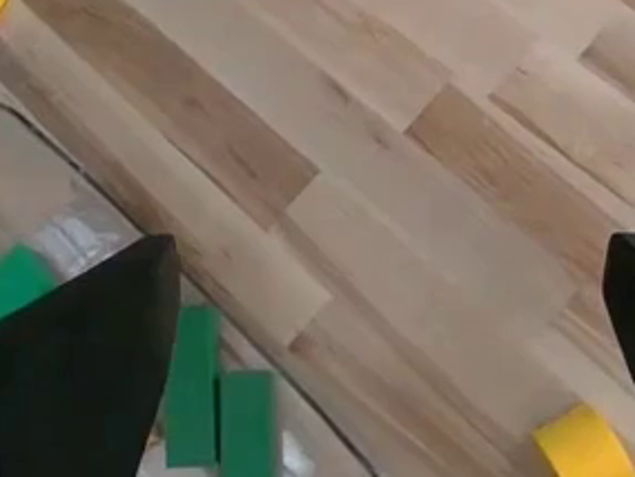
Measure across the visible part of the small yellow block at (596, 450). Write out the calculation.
True size ≈ 3.4 cm
Edges: (555, 476), (621, 435)
Size in pixels = √((621 - 555)² + (476 - 435)²) = 78 px
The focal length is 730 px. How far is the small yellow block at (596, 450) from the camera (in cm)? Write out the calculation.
Distance = focal length · true size / size in pixels = 730 · 3.4 / 78 = 31.8 cm
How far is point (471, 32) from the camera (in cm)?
40.3
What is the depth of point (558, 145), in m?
0.375
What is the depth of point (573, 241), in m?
0.359
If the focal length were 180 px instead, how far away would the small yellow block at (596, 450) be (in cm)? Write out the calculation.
Distance = focal length · true size / size in pixels = 180 · 3.4 / 78 = 7.8 cm
